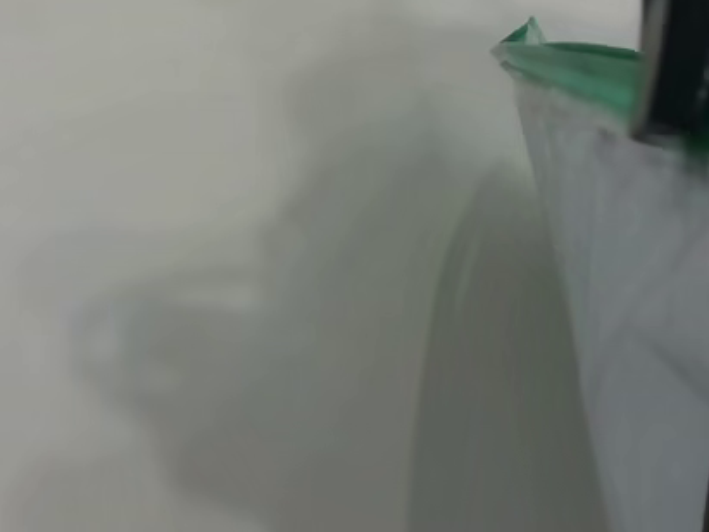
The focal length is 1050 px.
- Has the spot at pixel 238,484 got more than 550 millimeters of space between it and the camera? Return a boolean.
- False
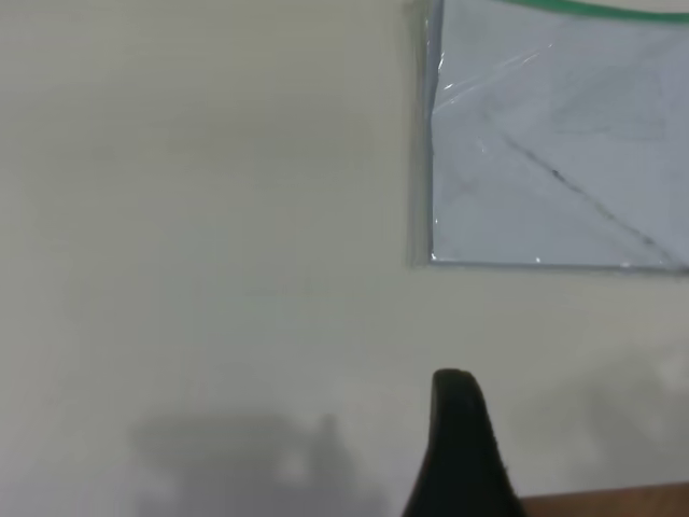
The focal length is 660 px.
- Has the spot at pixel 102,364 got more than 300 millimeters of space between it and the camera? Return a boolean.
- True
